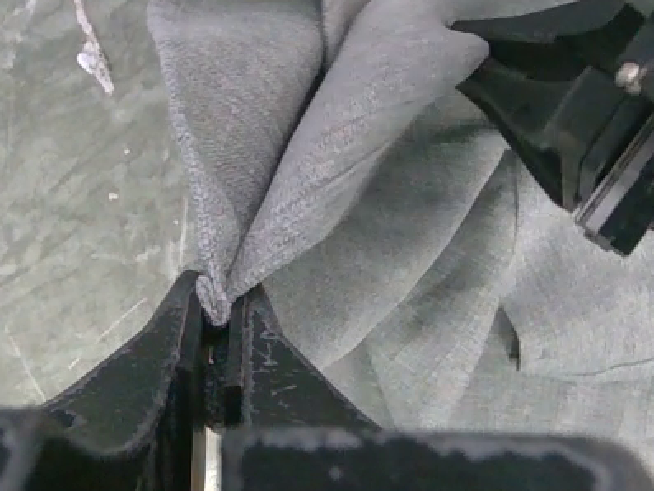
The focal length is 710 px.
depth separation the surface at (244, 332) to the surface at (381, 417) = 25.2 cm
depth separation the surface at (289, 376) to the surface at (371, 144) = 9.2 cm
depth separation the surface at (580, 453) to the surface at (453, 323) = 30.7 cm
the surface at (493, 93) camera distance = 23.8 cm
